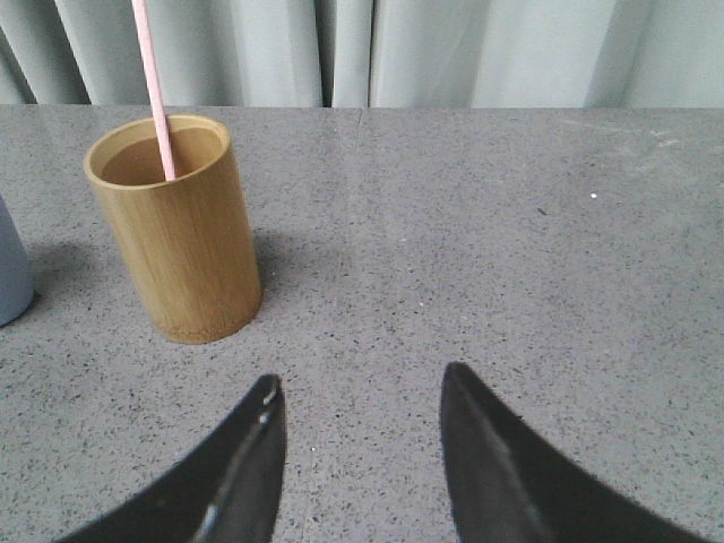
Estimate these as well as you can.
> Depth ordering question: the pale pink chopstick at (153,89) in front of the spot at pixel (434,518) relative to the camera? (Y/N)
N
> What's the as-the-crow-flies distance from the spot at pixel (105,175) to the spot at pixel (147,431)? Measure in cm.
About 15.0 centimetres
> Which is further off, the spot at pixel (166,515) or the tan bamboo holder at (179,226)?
The tan bamboo holder at (179,226)
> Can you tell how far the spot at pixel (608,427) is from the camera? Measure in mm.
About 324 millimetres
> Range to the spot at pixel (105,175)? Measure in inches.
About 12.6 inches
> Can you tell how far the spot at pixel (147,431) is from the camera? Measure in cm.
About 32.9 centimetres
